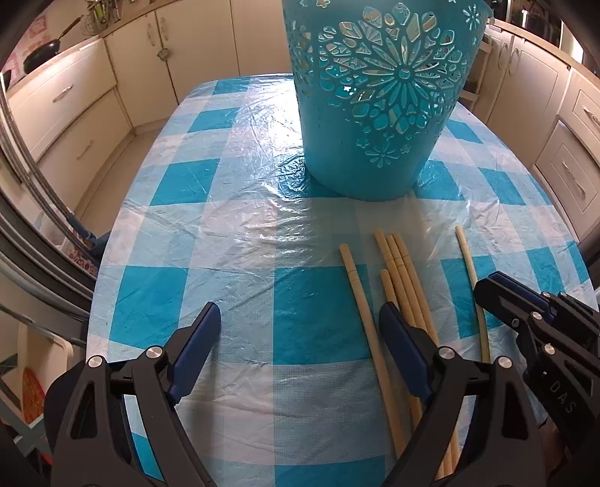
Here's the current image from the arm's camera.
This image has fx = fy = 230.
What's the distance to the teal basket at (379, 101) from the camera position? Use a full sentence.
The camera depth at the teal basket at (379, 101) is 3.8in.
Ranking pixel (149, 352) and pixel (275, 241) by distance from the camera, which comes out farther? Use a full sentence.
Out of pixel (149, 352) and pixel (275, 241), the one further from the camera is pixel (275, 241).
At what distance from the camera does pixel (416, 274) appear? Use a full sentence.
From the viewpoint of this photo, pixel (416, 274) is 5.0in away.
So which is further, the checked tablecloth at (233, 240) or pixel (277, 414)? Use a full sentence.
Comparing how far the checked tablecloth at (233, 240) and pixel (277, 414) are from the camera, the farther is the checked tablecloth at (233, 240).
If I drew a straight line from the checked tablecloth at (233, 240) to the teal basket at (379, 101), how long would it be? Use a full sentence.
The checked tablecloth at (233, 240) and the teal basket at (379, 101) are 4.7in apart.
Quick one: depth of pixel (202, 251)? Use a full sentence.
Seen from the camera, pixel (202, 251) lies at a depth of 5.6in.
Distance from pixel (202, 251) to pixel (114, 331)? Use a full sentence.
The estimated distance from pixel (202, 251) to pixel (114, 331) is 3.4in.
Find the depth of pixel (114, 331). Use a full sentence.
From the viewpoint of this photo, pixel (114, 331) is 4.2in away.
